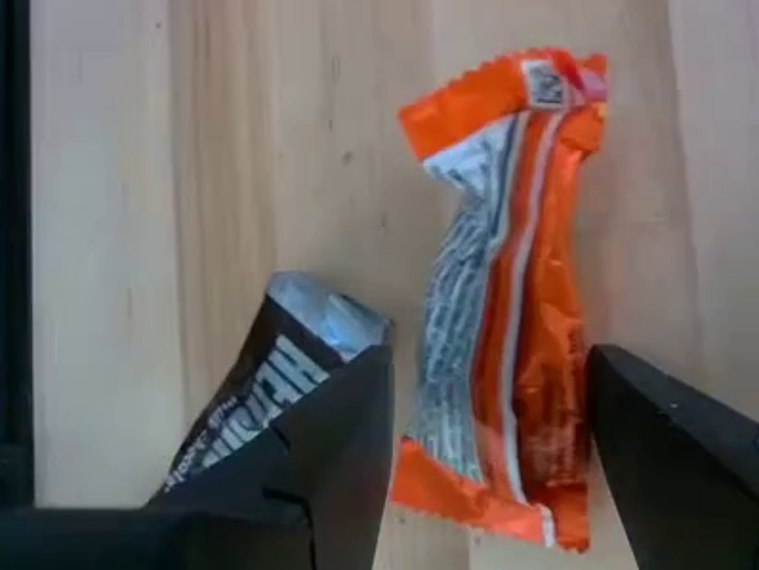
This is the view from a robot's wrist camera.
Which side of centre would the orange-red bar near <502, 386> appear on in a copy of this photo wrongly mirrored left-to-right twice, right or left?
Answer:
right
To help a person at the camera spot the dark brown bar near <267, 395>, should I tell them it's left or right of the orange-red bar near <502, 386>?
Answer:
left
